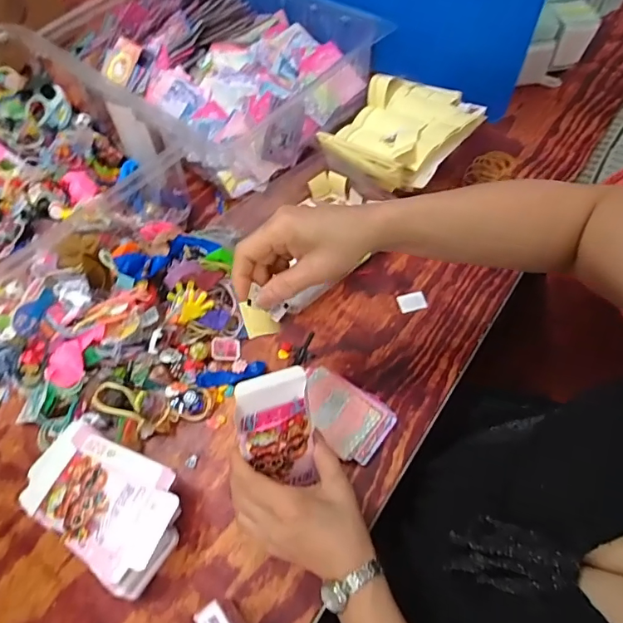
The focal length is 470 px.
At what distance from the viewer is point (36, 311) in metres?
0.55

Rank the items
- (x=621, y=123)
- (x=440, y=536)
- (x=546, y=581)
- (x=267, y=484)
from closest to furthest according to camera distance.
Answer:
(x=546, y=581), (x=267, y=484), (x=440, y=536), (x=621, y=123)

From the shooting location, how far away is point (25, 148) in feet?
2.11

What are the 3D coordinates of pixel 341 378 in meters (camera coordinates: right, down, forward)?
(0.034, 0.074, 0.524)

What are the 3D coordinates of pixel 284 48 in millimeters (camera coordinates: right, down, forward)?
(-42, -407, 729)

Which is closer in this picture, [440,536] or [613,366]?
[440,536]

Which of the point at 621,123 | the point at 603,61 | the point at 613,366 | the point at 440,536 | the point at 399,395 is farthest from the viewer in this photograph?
the point at 621,123

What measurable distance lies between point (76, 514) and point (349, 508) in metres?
0.25

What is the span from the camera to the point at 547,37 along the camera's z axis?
0.71 m

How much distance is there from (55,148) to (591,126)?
2.558 ft

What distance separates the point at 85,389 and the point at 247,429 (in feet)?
0.68

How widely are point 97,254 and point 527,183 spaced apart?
18.64 inches

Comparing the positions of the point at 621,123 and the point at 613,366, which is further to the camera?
the point at 621,123

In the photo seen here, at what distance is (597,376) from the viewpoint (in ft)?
2.29

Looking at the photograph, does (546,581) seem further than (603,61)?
No

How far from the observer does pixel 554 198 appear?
39.5 centimetres

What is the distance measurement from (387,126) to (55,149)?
0.46 m

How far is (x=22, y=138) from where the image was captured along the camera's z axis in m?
0.64

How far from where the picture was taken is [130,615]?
0.44 meters

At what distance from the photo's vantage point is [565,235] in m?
0.40

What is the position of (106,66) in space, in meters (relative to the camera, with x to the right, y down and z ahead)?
(-0.318, -0.382, 0.731)

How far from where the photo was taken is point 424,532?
0.46 meters

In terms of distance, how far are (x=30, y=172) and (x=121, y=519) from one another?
0.48m
